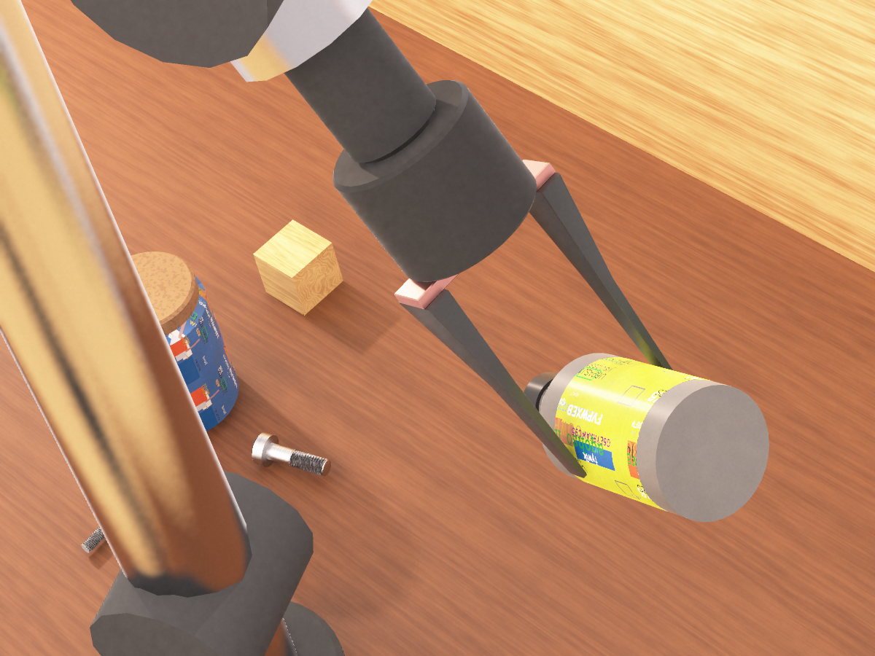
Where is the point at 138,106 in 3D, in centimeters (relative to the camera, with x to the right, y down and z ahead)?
(-24.1, -17.9, 181.2)

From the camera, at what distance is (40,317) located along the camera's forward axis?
42.71 inches

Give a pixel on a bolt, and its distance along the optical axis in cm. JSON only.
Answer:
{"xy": [286, 455], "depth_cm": 152.4}

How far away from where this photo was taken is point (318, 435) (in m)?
1.55

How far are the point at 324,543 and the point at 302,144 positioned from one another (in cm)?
38.6

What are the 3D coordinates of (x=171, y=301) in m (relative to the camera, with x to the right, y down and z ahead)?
(-0.176, -0.018, 1.493)

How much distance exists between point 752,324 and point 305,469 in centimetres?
32.3

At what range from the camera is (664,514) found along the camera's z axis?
1.46 metres

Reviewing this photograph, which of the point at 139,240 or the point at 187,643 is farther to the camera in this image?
the point at 139,240

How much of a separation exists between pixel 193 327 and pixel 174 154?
301 millimetres

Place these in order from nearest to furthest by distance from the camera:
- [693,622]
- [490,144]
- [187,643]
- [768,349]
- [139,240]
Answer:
[490,144] < [187,643] < [693,622] < [768,349] < [139,240]

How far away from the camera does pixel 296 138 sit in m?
1.75

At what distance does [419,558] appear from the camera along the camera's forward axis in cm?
146.9

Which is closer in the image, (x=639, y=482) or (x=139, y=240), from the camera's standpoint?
(x=639, y=482)

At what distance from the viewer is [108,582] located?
1500 mm

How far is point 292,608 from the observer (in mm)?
1417

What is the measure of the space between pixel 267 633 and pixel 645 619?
255 millimetres

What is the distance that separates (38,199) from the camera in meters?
1.03
